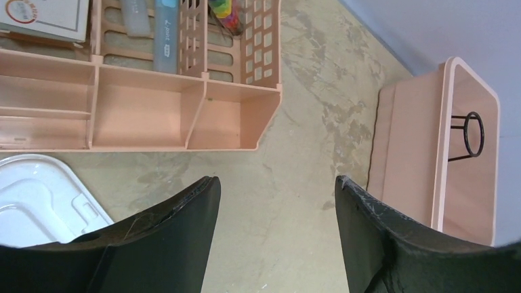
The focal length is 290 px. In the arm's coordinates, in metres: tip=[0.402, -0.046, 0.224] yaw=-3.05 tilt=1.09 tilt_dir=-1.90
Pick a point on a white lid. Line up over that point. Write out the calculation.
White lid: at (51, 209)
Where the gripper would land: (163, 173)
Error right in the image ~ -0.091 m
Error up in the image ~ -0.030 m
Image right, in the arm's axes = (cos(yaw), sin(yaw)) = (cos(-3.05), sin(-3.05)) = (-0.996, -0.091)
Image up, in the arm's axes = (-sin(yaw), cos(yaw)) = (0.091, -0.996)
Move = error right * image right + error up * image up = -0.091 * (-0.996, -0.091) + (-0.030) * (0.091, -0.996) = (0.088, 0.038) m
New position = tip + move = (0.402, -0.046) + (0.088, 0.038) = (0.490, -0.008) m
Length of the move = sqrt(0.088**2 + 0.038**2) = 0.096 m
Lined up before moving (within 0.02 m)? 0.096 >= 0.02, so no
